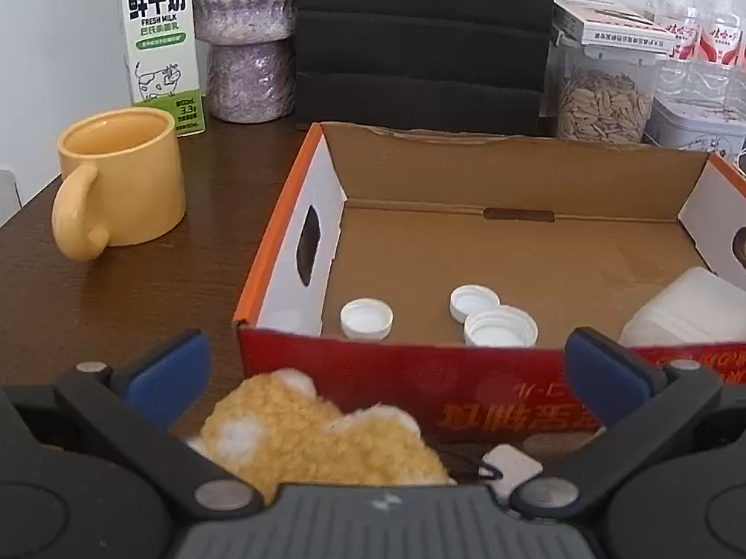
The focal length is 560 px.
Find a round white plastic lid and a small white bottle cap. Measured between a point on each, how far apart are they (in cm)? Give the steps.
Round white plastic lid: pixel (500, 325), depth: about 30.7 cm
Small white bottle cap: pixel (364, 318), depth: about 31.5 cm
Gap in the image plane: about 7.8 cm
Depth gap = 31.5 - 30.7 = 0.8 cm
Total distance = sqrt(gap in the image plane^2 + depth gap^2) = sqrt(7.8^2 + 0.8^2) = 7.8 cm
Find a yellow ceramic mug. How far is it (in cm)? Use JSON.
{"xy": [120, 194], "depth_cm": 35.8}
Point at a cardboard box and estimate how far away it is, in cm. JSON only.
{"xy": [575, 231], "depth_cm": 42.1}
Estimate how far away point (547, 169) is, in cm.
41.9
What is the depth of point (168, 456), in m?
0.065
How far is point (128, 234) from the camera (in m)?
0.376
